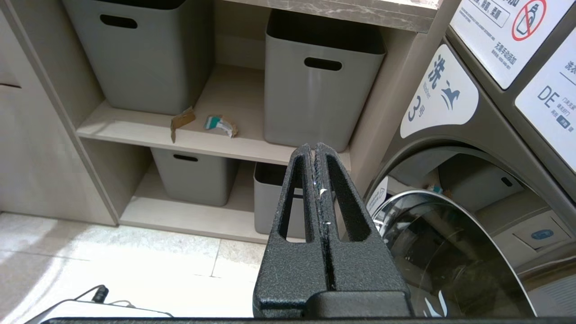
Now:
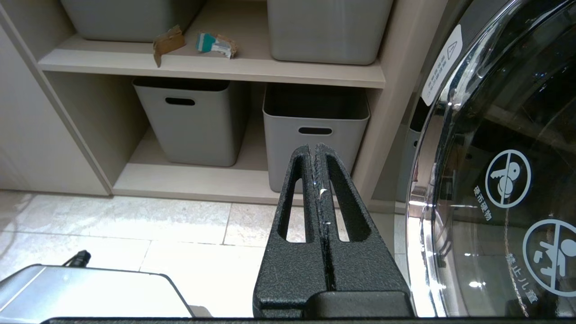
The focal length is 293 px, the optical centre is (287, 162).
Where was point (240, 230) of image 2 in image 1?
[226, 264]
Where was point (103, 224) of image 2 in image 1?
[110, 251]
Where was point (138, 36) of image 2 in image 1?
[157, 110]
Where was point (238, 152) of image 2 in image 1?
[229, 194]
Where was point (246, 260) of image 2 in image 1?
[229, 291]
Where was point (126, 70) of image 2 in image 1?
[146, 142]
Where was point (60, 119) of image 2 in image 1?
[86, 170]
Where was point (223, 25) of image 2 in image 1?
[227, 100]
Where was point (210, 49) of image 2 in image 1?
[215, 126]
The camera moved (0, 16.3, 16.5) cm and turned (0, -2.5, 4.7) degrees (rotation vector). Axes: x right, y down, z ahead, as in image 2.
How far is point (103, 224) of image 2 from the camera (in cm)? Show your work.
In image 1: (110, 251)
Lens distortion: small
With the camera's turn undone = (110, 251) rotated by (0, 2.5, -4.7) degrees = (135, 262)
Disparity in y = 262 − 224 = 38 px
Pixels from centre = 262 − 162 = 100 px
Depth = (focal length × move down − pixels from centre × move ahead) / disparity = (293 × 16.3 − 100 × 16.5) / 38 = (4775.9 − 1650) / 38 = 3125.9 / 38 = 82.3 cm
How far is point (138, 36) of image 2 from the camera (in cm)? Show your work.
In image 1: (157, 110)
Lens distortion: small
With the camera's turn undone = (157, 110) rotated by (0, 2.5, -4.7) degrees = (168, 121)
Disparity in y = 121 − 36 = 85 px
Pixels from centre = 121 − 162 = -41 px
Depth = (focal length × move down − pixels from centre × move ahead) / disparity = (293 × 16.3 − (-41) × 16.5) / 85 = (4775.9 − (-676.5)) / 85 = 5452.4 / 85 = 64.1 cm
